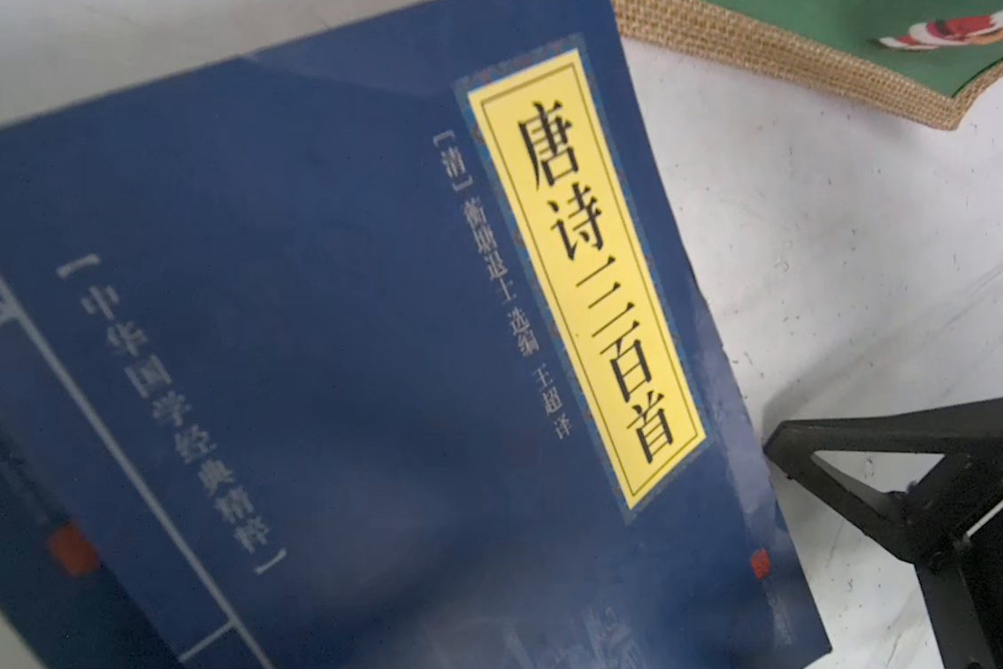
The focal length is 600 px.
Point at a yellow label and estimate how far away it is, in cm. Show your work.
Position in the image: (538, 121)
Edge pixels: (522, 71), (664, 477)
Span in pixels = √((664 - 522)² + (477 - 71)²) = 430 px
Actual span ≈ 8.9 cm
Depth = focal length · actual span / span in pixels = 600 · 8.9 / 430 = 12.4 cm
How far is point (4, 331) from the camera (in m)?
0.071
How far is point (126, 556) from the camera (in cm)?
7.9
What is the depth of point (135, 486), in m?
0.079
